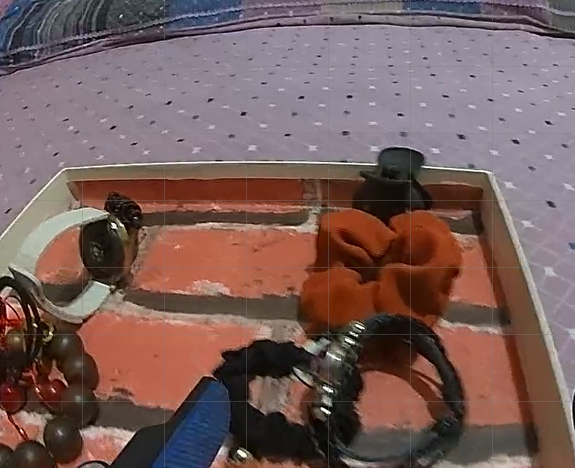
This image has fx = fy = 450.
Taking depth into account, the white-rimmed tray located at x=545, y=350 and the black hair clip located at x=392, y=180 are 137 mm apart.
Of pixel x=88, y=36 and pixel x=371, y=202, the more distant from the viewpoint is pixel x=88, y=36.
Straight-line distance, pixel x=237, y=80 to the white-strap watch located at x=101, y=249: 376 mm.
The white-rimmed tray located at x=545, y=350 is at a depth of 165 mm.
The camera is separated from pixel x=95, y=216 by 245 mm.
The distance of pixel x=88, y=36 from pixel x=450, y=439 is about 1072 mm.
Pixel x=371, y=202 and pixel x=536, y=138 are 231 mm apart.
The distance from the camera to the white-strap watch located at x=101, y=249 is 261 mm.
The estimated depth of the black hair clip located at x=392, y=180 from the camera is 266 mm.
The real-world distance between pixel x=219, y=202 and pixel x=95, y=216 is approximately 104 mm.
